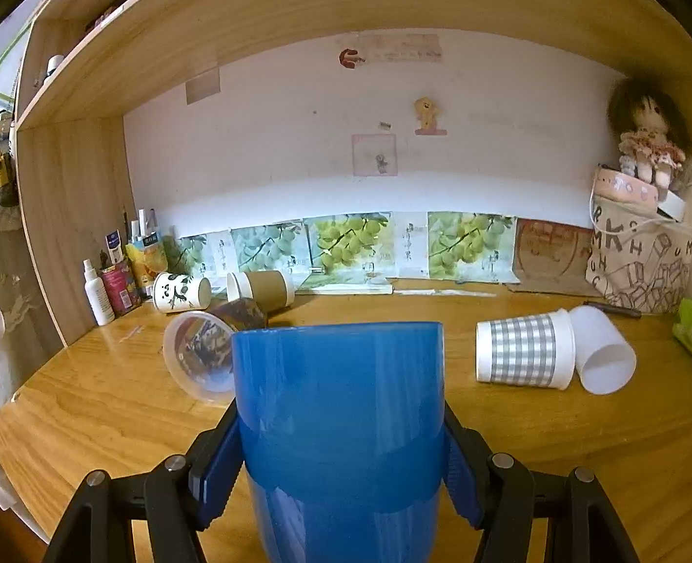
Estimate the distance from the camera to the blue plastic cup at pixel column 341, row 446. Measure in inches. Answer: ~2.6 inches.
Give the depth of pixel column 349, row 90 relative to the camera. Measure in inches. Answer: ~16.7 inches.
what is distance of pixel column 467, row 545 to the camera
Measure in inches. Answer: ~4.4 inches.
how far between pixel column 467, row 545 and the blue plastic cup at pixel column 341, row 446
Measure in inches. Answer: ~5.4 inches.
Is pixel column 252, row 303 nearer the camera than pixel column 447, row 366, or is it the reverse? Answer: Pixel column 447, row 366.
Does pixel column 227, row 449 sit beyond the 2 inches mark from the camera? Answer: Yes.
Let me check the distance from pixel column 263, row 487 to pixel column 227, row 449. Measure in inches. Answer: ~0.6 inches.
